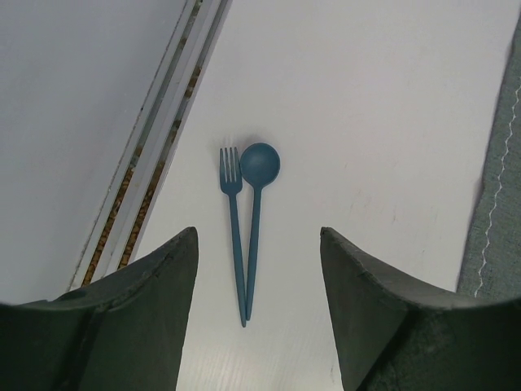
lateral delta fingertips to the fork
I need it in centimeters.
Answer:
left 3.0 cm
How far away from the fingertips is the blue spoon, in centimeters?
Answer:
18.5 cm
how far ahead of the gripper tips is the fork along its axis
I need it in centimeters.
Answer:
14.7 cm
